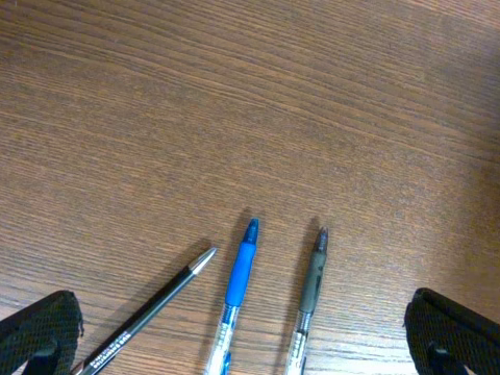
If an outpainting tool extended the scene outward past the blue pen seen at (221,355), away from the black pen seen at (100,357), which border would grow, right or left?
right

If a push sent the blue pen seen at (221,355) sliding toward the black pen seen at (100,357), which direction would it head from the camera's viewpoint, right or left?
left

